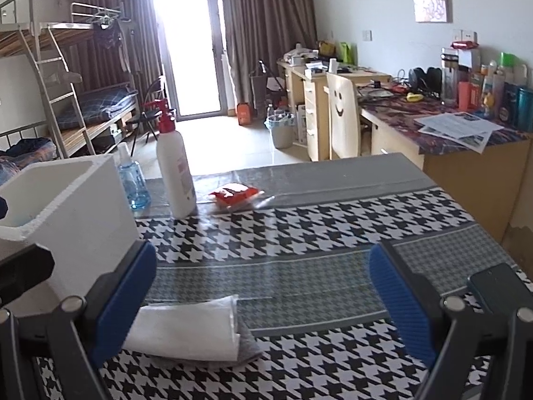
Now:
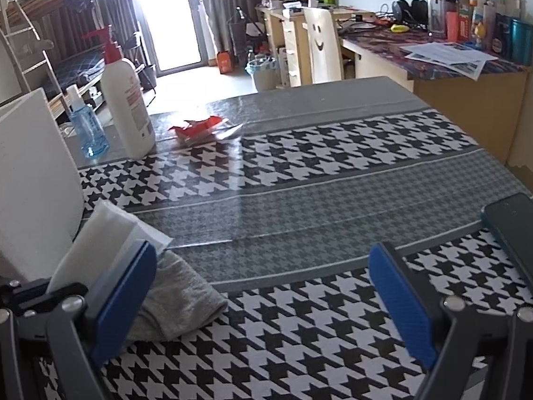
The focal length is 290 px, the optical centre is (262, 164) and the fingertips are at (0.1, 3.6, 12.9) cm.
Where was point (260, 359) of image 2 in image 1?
[294, 384]
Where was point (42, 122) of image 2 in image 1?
[113, 187]
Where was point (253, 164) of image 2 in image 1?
[286, 235]
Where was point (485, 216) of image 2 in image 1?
[470, 283]
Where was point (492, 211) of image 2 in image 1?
[477, 279]
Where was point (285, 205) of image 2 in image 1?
[313, 271]
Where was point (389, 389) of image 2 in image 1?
out of view
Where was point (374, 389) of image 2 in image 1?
out of view
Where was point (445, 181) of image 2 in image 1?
[441, 254]
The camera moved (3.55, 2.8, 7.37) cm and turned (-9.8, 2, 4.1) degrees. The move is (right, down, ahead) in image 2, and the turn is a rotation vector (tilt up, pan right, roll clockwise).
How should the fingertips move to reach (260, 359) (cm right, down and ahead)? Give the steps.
Match in image 1: (294, 384)
Lens distortion: too large to triangulate
Estimated depth ≈ 16.1 cm
Right of the camera ≈ -0.1 cm
Down from the camera ≈ 13.0 cm
Offset = (right, down, depth) - fingertips = (-0.1, 13.0, 16.1) - (0.1, 3.6, 12.9) = (-0.2, 9.4, 3.2) cm
If I closed now, would that point be between the fingertips? no
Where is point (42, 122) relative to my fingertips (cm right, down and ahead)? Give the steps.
Match in image 1: (113, 187)
Lens distortion: too large to triangulate
Estimated depth ≈ 23.4 cm
Right of the camera ≈ -22.8 cm
Down from the camera ≈ -4.4 cm
Offset = (right, down, depth) - fingertips = (-22.8, -4.4, 23.4) - (0.1, 3.6, 12.9) = (-22.9, -8.0, 10.5) cm
If I closed now, would that point be between the fingertips? no
